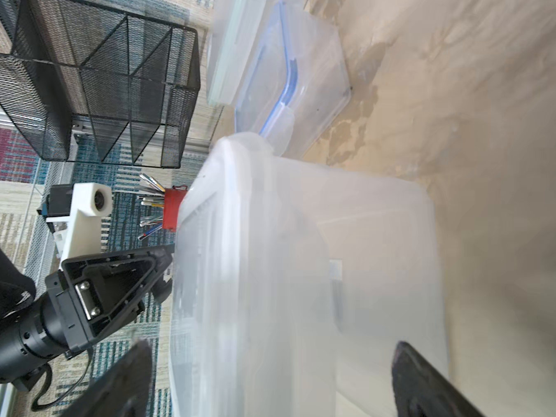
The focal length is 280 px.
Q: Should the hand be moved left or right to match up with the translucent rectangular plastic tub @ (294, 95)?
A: I'd say right.
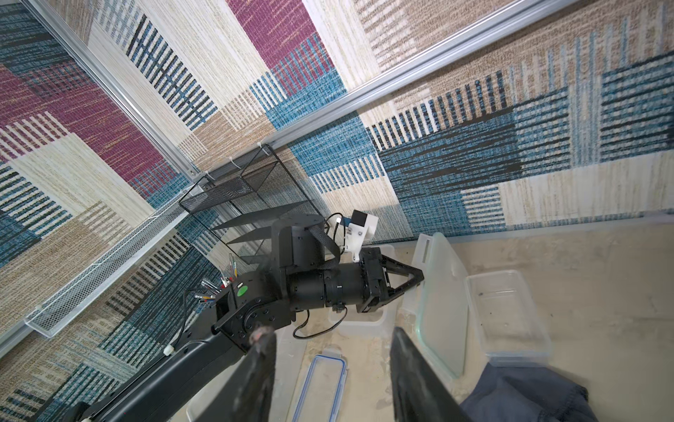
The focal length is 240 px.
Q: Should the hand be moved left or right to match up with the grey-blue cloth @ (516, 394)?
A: I'd say right.
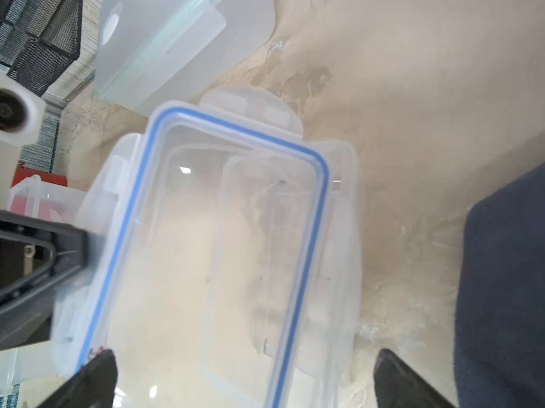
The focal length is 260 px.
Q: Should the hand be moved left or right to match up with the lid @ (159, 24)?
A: I'd say left.
